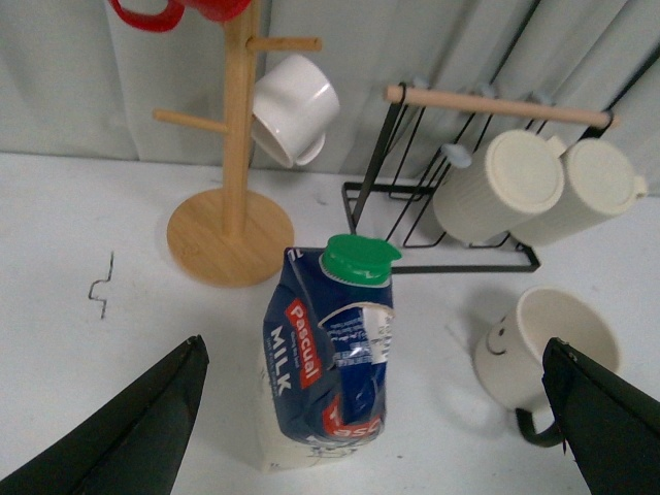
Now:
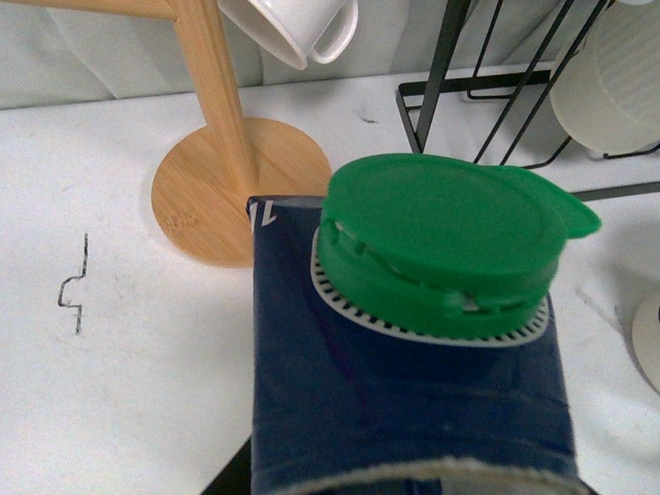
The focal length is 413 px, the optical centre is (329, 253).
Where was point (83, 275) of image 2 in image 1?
[108, 280]
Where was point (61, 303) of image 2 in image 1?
[90, 297]
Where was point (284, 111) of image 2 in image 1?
[263, 188]
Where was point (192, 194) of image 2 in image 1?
[196, 234]
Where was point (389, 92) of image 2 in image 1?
[337, 186]
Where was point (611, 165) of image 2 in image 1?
[474, 252]
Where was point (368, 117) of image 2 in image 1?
[321, 200]
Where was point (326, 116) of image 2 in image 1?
[292, 195]
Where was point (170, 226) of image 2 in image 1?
[179, 253]
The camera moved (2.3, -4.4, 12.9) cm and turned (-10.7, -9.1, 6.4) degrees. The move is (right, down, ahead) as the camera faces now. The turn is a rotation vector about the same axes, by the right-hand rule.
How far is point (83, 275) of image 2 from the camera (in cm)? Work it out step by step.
Same point in image 1: (108, 280)
Lens distortion: small
Corrected for the turn = (108, 280) rotated by (10.7, 9.1, -6.4) degrees = (186, 223)
Disparity in x = 186 - 83 = 103 px
Pixels from centre = 186 - 329 = -143 px
Depth = (focal length × move right - pixels from centre × move ahead) / disparity = (413 × 2.3 - (-143) × 12.9) / 103 = (949.9 - (-1844.7)) / 103 = 2794.6 / 103 = 27.1 cm
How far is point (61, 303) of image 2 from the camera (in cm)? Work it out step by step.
Same point in image 1: (90, 297)
Lens distortion: small
Corrected for the turn = (90, 297) rotated by (10.7, 9.1, -6.4) degrees = (174, 240)
Disparity in x = 174 - 61 = 113 px
Pixels from centre = 174 - 329 = -155 px
Depth = (focal length × move right - pixels from centre × move ahead) / disparity = (413 × 2.3 - (-155) × 12.9) / 113 = (949.9 - (-1999.5)) / 113 = 2949.4 / 113 = 26.1 cm
